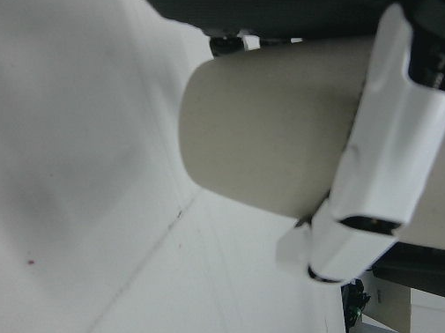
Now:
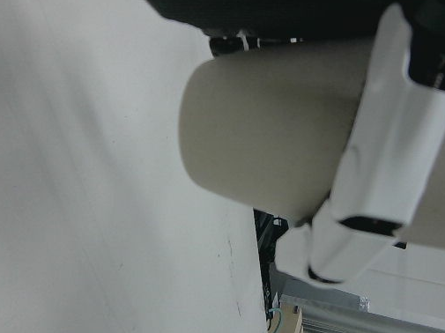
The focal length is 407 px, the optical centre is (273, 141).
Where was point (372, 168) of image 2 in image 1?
moved
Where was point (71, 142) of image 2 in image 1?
[235, 285]
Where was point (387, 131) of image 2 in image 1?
moved
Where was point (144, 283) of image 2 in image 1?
out of view
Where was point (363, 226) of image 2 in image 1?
on the gripper
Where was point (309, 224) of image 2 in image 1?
on the gripper
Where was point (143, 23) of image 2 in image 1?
hidden
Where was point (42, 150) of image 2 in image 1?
[221, 300]
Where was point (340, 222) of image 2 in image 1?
on the gripper
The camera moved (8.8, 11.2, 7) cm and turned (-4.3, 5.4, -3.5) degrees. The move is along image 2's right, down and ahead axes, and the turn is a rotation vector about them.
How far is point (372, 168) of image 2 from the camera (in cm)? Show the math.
Match in image 1: it moved, so can't triangulate
Depth by eye ≈ 7.9 cm
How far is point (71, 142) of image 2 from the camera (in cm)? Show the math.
Match in image 1: (235, 285)
Lens distortion: small
With the camera's turn undone = (235, 285) rotated by (4.3, -5.4, 3.5) degrees = (189, 250)
Disparity in x = 189 - 71 = 118 px
Pixels from centre = 189 - 273 = -84 px
Depth = (focal length * move right - pixels from centre * move ahead) / disparity = (407 * 8.8 - (-84) * 7) / 118 = (3581.6 - (-588)) / 118 = 4169.6 / 118 = 35.3 cm
